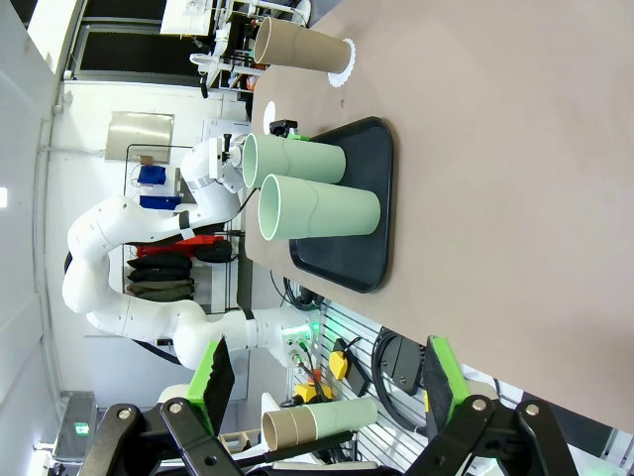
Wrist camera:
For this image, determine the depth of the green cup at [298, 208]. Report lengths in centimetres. The distance from the camera to the green cup at [298, 208] is 44.1 centimetres.
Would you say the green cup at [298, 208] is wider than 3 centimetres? Yes
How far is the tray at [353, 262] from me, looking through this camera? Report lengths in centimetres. The depth of the tray at [353, 262] is 57.4 centimetres.
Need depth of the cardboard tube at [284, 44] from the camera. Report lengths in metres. The cardboard tube at [284, 44] sits 0.511 metres from the camera.
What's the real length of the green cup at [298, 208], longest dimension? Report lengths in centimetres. The true length of the green cup at [298, 208], not its pixel size, is 17.2 centimetres.
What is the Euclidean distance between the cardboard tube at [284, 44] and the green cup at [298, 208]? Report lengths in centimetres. The distance separating the cardboard tube at [284, 44] and the green cup at [298, 208] is roughly 29.0 centimetres.
